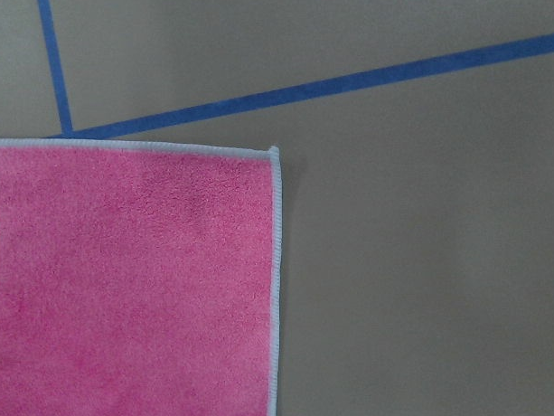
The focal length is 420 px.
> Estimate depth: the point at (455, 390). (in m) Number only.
0.264
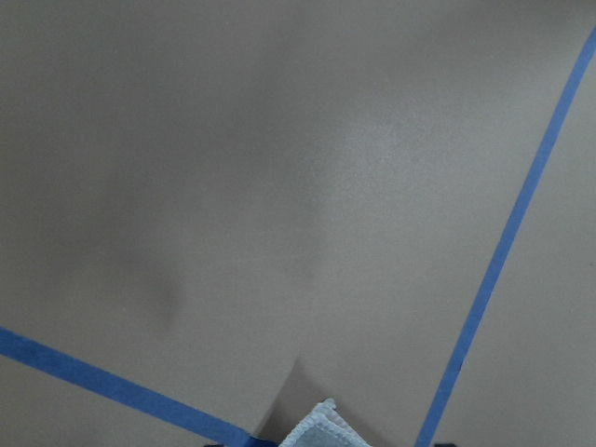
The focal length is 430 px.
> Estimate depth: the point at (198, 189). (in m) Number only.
0.210
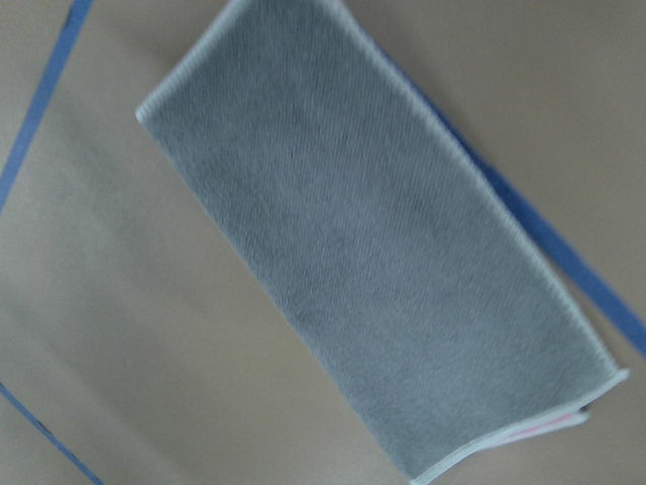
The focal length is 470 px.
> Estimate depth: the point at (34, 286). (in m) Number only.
0.332
